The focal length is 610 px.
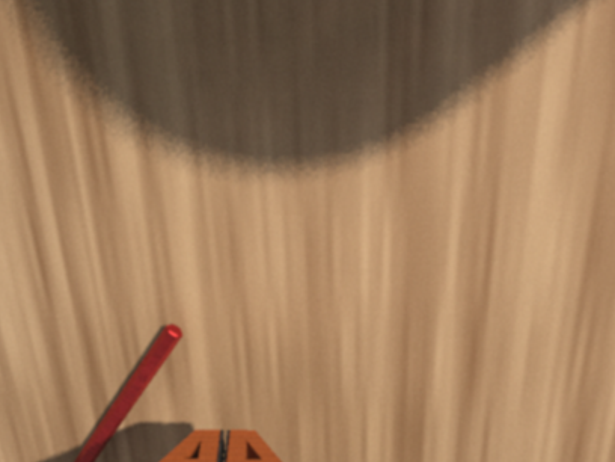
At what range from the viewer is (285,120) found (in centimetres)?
10.8

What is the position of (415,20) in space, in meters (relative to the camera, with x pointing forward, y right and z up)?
(0.102, 0.017, 0.034)

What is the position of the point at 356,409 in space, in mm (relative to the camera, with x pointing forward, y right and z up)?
(128, 10, -38)

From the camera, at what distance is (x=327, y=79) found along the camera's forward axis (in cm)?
10.6

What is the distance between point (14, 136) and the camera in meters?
0.113

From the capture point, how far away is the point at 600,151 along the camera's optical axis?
0.350ft

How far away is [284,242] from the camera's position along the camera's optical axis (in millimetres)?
116

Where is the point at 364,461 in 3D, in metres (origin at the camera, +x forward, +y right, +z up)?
(0.132, 0.012, -0.051)

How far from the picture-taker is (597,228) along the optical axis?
0.111 metres

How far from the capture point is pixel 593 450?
0.127 m

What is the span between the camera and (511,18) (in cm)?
10.1

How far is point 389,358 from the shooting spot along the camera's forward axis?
0.123 meters
